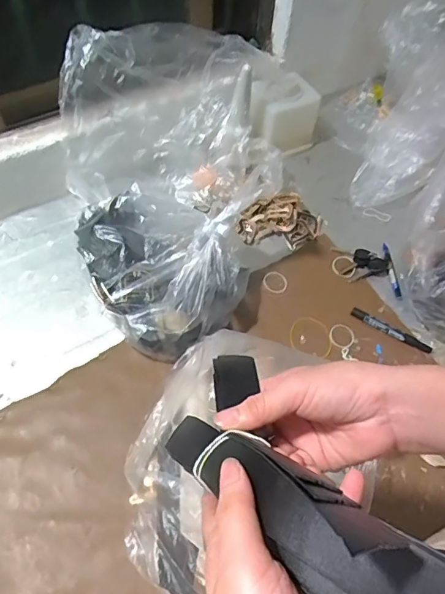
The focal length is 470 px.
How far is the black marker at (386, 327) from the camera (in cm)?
74.6
